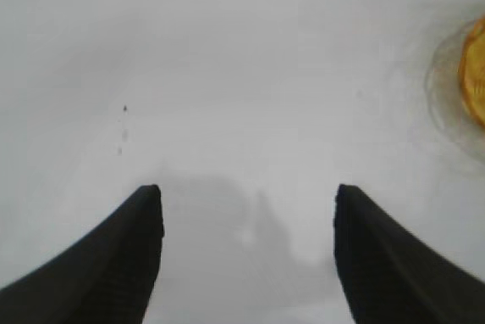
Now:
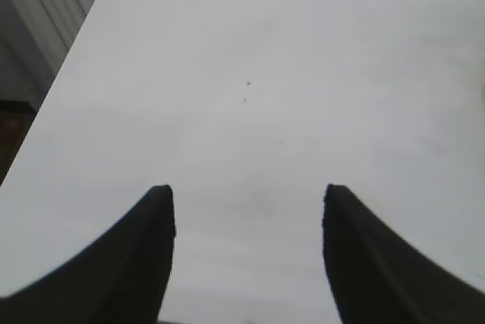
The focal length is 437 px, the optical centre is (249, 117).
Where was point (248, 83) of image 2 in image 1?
[124, 108]
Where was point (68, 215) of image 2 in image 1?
out of view
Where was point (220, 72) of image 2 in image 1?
[87, 94]
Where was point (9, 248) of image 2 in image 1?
out of view
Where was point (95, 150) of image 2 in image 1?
out of view
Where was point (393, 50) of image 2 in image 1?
[312, 27]
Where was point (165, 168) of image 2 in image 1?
[36, 255]
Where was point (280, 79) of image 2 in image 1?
[168, 95]
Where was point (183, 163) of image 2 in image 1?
[58, 244]
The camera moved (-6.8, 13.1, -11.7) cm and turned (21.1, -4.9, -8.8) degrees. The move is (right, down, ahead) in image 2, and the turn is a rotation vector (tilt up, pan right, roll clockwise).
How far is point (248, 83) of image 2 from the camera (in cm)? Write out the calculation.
Match in image 1: (124, 108)
Lens distortion: small
Without the rotation = (124, 108) rotated by (-21.1, 4.9, 8.8) degrees = (148, 256)
Parallax in y = 256 - 83 = 173 px
Pixels from centre = 256 - 117 = 139 px
Depth = (focal length × move down - pixels from centre × move ahead) / parallax = (437 × 13.1 - 139 × (-11.7)) / 173 = (5724.7 - (-1626.3)) / 173 = 7351 / 173 = 42.5 cm
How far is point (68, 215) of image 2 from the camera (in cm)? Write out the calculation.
Match in image 1: out of view, so can't triangulate
Depth ≈ 35.7 cm
